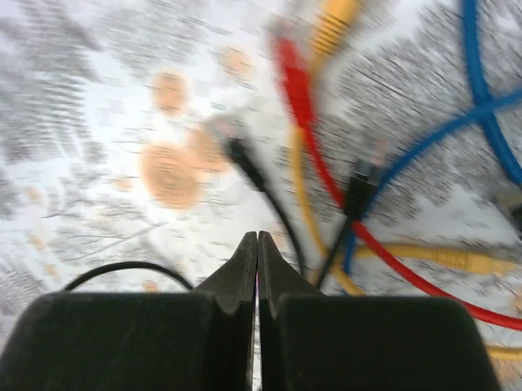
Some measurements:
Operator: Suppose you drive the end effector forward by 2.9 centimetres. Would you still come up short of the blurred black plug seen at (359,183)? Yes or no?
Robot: No.
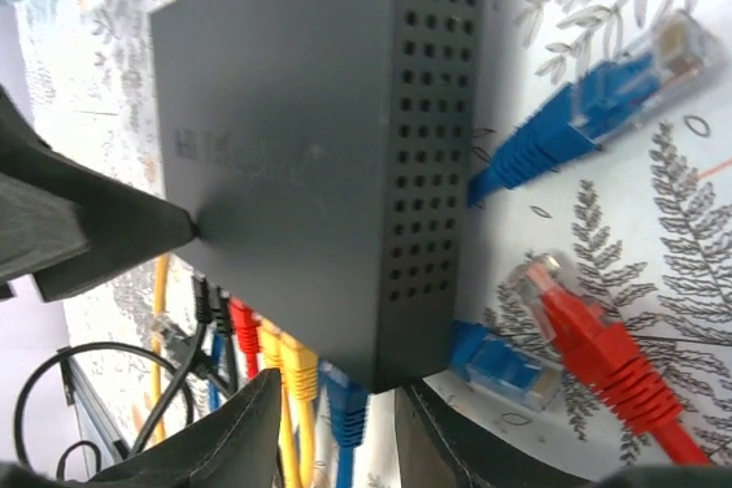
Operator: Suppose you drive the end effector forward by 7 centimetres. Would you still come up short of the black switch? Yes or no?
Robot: No.
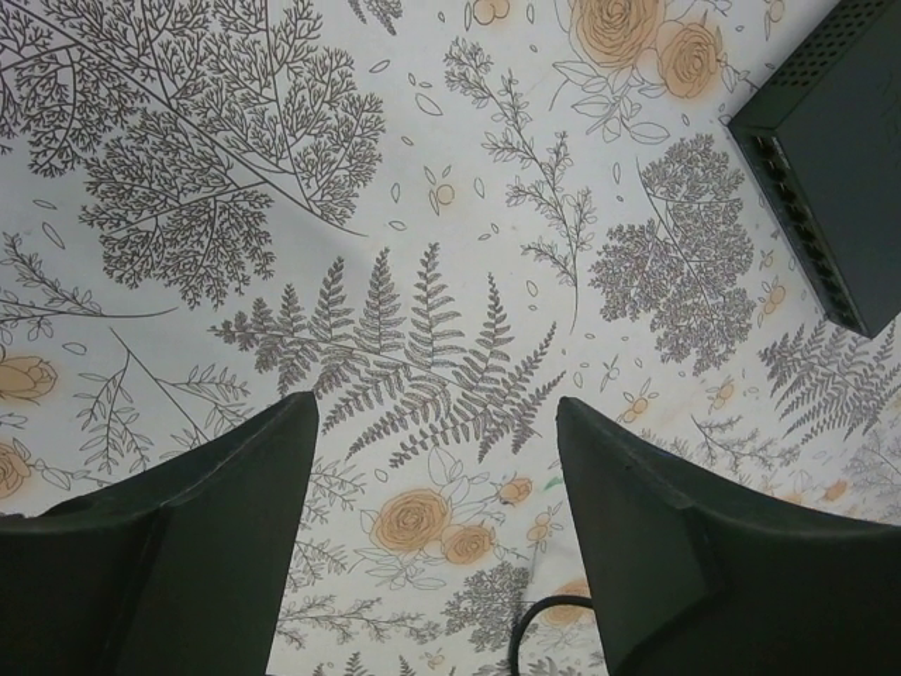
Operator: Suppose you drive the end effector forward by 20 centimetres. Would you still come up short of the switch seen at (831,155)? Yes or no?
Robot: No.
